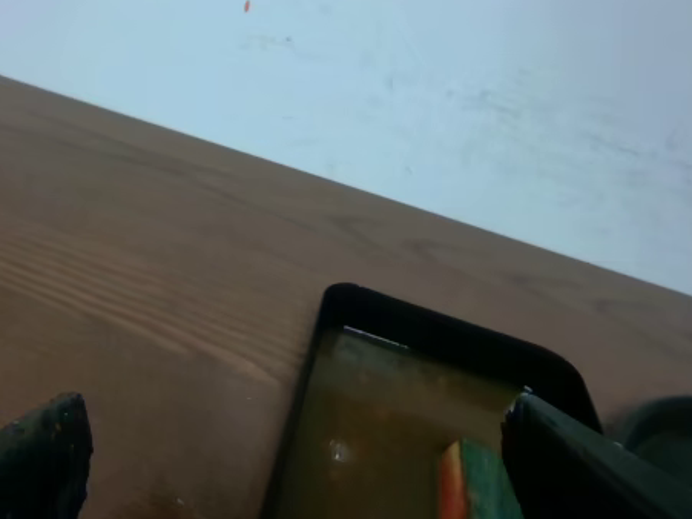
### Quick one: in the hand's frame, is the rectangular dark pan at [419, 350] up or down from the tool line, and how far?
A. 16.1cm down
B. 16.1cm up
A.

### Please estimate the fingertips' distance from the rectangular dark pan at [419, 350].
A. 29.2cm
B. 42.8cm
A.

